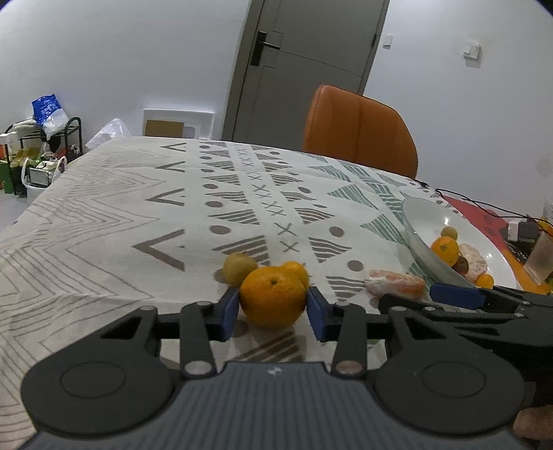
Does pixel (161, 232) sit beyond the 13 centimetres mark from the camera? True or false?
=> True
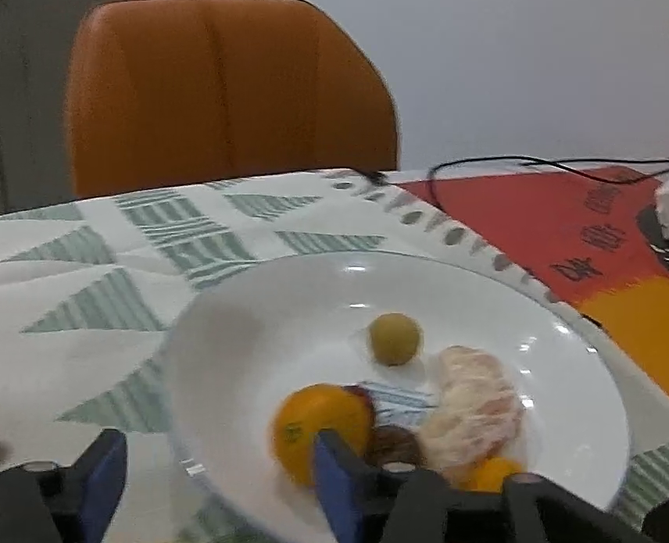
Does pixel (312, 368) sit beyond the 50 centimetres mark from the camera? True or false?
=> False
